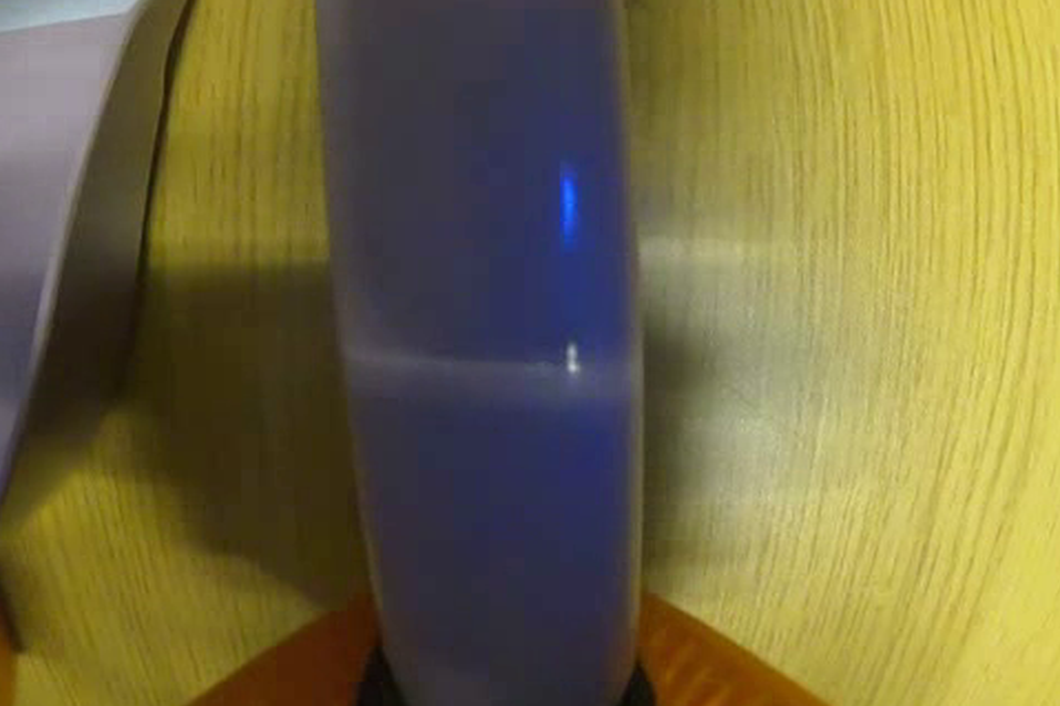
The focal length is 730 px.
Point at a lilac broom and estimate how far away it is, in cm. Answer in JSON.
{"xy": [481, 246], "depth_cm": 7.7}
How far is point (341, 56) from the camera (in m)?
0.079
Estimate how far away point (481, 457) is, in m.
0.083
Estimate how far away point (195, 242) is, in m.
0.136
